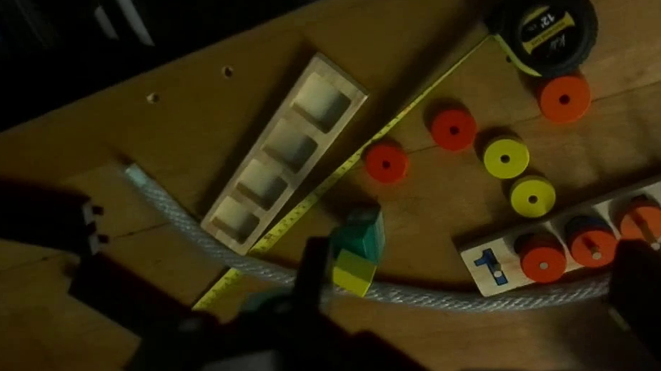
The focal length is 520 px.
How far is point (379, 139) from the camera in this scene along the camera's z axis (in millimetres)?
454

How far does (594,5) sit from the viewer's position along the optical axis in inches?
14.28

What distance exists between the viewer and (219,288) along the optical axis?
0.60m

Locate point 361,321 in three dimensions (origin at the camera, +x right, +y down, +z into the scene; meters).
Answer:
(0.034, 0.145, 0.555)

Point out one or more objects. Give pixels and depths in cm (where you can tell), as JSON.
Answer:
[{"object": "compartment tray", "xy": [284, 149], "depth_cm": 49.0}, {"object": "wooden peg holder", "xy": [489, 277], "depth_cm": 47.4}, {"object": "tape measure", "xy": [549, 28], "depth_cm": 34.8}, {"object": "grey rope", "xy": [430, 299]}]

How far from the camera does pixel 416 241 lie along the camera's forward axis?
1.617 ft

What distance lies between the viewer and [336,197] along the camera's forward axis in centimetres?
49.8

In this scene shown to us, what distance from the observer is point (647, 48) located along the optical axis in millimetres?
365

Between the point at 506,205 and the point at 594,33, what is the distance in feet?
0.54

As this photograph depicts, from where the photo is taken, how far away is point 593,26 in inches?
13.37

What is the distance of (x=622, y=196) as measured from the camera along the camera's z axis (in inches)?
15.86

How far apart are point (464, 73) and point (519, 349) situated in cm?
28.5

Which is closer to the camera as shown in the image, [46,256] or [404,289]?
[404,289]

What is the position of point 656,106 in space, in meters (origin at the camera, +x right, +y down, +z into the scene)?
(0.248, -0.060, 0.380)

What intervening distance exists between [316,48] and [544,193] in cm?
22.7

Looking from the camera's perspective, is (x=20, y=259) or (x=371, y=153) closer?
(x=371, y=153)

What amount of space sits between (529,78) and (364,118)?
0.459 feet

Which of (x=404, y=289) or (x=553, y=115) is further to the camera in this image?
(x=404, y=289)
